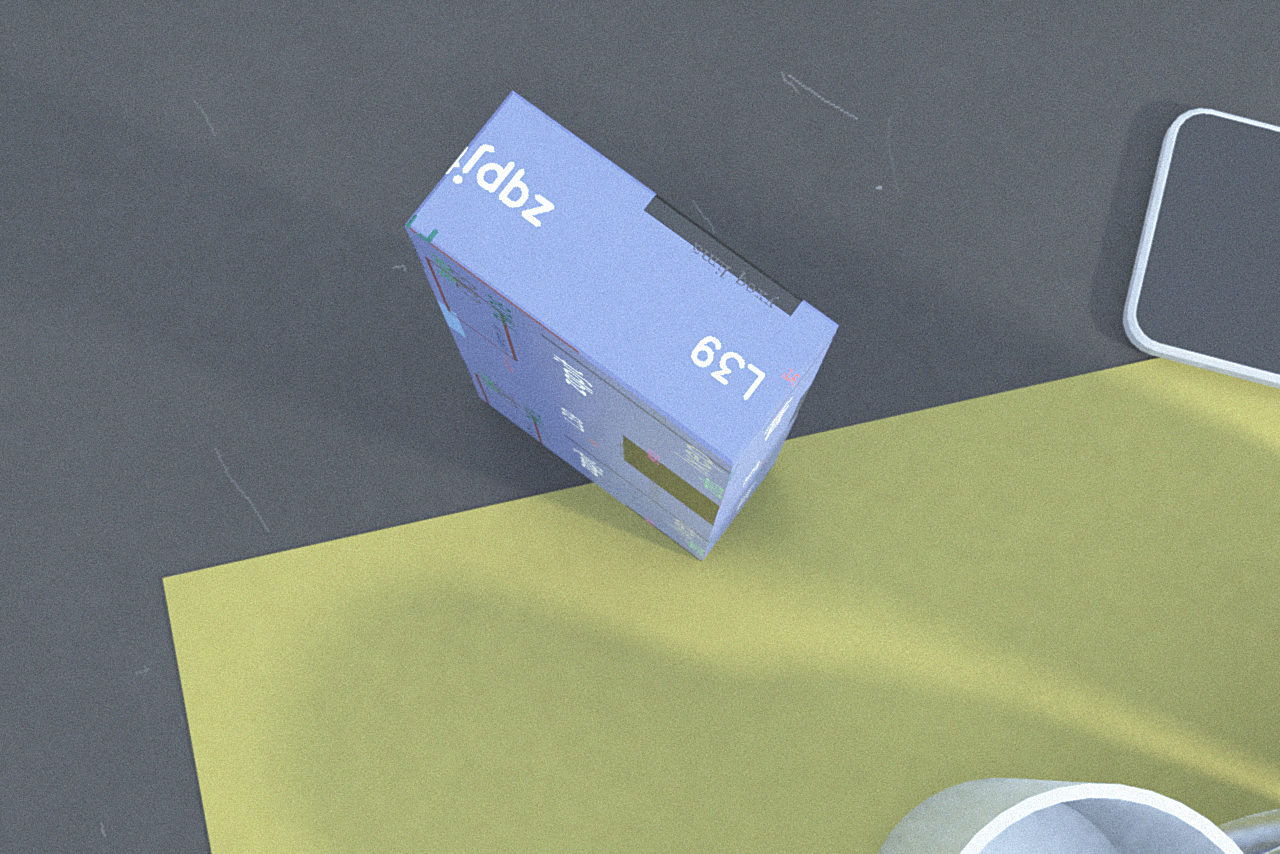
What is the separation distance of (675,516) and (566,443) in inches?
1.52

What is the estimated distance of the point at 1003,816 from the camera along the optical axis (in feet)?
1.311

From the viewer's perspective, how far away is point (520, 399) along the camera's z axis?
472mm

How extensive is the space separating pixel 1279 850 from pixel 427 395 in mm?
258

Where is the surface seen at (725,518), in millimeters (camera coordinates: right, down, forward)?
(22, 23, 471)

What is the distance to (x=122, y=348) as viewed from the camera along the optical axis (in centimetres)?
53.3

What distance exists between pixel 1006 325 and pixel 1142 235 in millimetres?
47

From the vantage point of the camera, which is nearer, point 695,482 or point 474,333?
point 695,482

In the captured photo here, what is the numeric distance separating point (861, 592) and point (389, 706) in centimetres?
13.6

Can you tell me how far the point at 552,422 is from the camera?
469 mm

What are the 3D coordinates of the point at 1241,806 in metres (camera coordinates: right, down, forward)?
(0.166, 0.105, 0.509)

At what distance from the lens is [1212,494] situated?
0.524 meters

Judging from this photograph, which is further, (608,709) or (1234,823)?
(608,709)

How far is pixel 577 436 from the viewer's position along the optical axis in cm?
46.1

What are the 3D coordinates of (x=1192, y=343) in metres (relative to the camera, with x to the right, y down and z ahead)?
(0.157, -0.024, 0.524)

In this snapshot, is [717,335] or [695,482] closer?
[717,335]

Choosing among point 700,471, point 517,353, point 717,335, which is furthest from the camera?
point 517,353

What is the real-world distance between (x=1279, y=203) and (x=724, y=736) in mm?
221

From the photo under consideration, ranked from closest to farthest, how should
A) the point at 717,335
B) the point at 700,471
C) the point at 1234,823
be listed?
the point at 717,335 < the point at 700,471 < the point at 1234,823

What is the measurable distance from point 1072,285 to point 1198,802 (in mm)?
150

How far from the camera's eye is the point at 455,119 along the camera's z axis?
54.5 centimetres

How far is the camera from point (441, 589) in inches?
20.45

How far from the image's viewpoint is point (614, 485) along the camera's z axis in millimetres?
498
